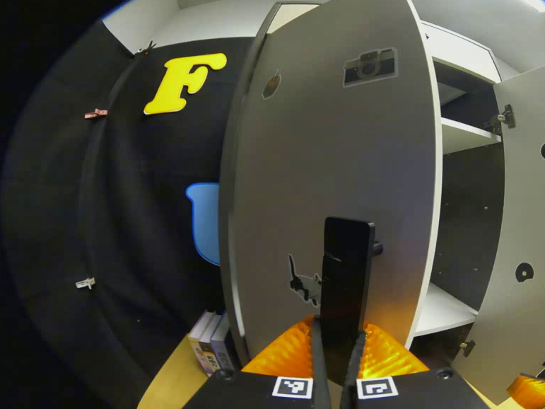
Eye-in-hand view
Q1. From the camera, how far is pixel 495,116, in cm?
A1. approx. 23.2cm

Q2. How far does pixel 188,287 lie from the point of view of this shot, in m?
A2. approx. 0.614m

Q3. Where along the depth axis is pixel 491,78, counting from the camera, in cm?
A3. approx. 22.1cm

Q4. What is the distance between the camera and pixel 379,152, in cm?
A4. approx. 12.1cm

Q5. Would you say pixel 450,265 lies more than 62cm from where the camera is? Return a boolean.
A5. false

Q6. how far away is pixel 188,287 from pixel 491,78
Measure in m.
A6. approx. 0.980m

